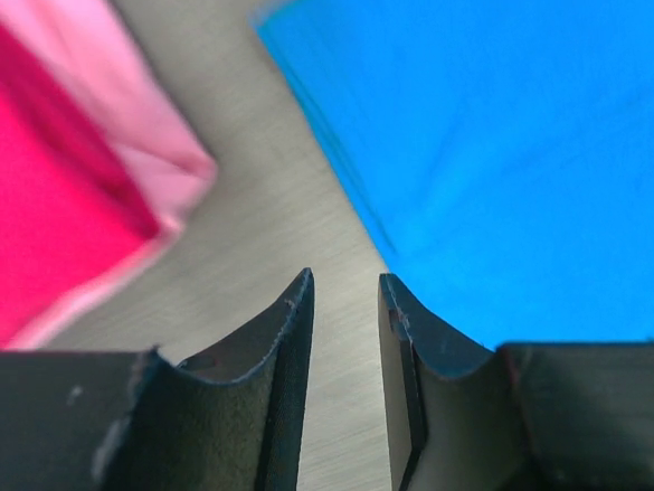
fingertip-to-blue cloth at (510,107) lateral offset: Right 3.1 in.
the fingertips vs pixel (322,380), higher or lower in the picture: Higher.
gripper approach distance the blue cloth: 4.0 in.
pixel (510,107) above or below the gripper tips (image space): Above.
